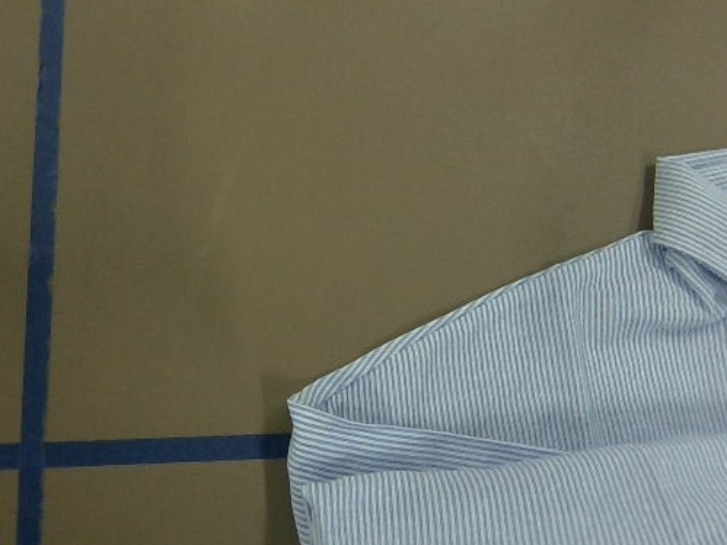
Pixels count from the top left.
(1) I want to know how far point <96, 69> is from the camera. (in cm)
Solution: 28.8 cm, roughly.
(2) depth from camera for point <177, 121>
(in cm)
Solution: I'd say 29.0 cm.
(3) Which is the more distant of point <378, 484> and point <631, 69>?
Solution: That's point <631, 69>.
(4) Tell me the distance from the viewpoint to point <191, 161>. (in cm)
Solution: Looks like 28.8 cm.
